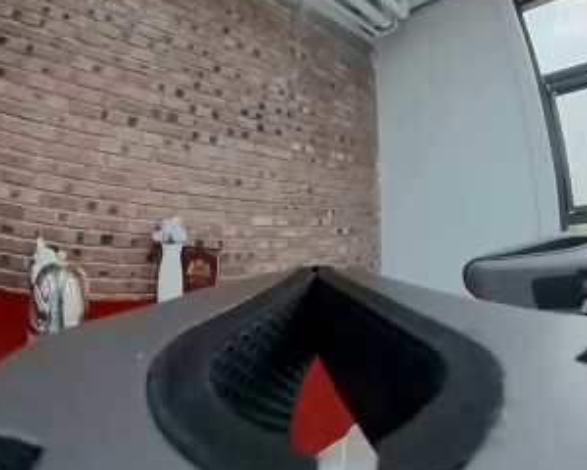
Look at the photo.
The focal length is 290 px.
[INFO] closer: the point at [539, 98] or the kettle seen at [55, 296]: kettle seen at [55, 296]
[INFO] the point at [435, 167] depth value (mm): 1782
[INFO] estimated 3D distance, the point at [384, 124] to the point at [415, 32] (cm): 75.6
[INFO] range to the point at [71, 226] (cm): 96.1
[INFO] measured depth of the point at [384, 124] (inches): 79.7
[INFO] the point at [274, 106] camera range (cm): 146.1
